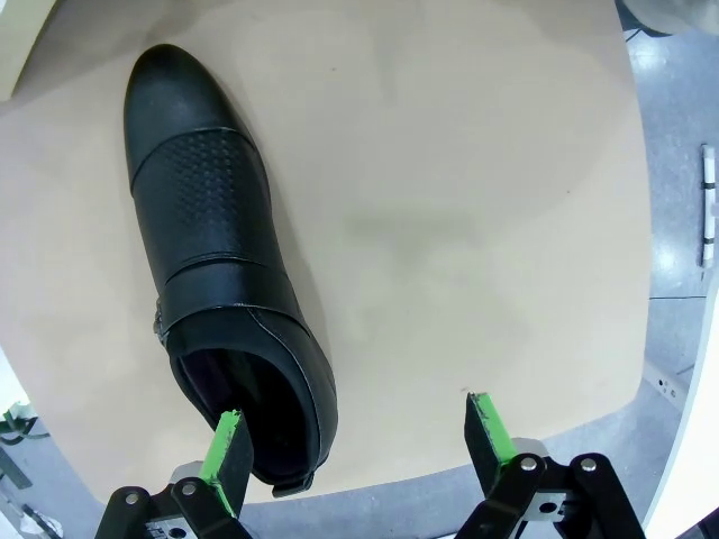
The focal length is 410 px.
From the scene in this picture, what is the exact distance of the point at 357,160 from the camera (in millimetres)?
249

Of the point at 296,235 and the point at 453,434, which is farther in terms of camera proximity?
the point at 453,434

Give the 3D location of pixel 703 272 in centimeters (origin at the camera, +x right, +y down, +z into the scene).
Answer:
(141.7, -3.3, 123.4)

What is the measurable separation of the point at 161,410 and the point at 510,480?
30.9 cm

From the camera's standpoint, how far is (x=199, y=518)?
8.1 cm

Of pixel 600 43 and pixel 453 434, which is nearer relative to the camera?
pixel 600 43

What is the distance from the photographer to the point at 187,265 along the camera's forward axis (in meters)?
0.185

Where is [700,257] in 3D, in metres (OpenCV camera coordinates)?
(1.374, -0.091, 1.216)

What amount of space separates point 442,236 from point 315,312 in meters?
0.102

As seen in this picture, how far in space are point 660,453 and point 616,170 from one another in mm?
2018

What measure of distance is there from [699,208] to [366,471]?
1605mm

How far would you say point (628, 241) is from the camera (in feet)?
0.892

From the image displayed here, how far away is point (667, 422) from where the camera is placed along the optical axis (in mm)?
1411

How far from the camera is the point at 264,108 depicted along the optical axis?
0.236 m

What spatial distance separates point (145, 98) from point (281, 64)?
0.086m

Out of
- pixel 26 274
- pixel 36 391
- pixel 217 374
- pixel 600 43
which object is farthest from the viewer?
pixel 36 391

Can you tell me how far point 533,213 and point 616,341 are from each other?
14.8 centimetres

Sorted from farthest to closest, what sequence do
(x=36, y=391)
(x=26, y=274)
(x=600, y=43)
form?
(x=36, y=391), (x=26, y=274), (x=600, y=43)

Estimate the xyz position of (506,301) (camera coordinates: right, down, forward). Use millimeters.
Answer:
(108, 15, 284)

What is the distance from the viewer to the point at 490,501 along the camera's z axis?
81mm

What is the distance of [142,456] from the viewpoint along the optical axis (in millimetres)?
329

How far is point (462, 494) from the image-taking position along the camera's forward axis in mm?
1524
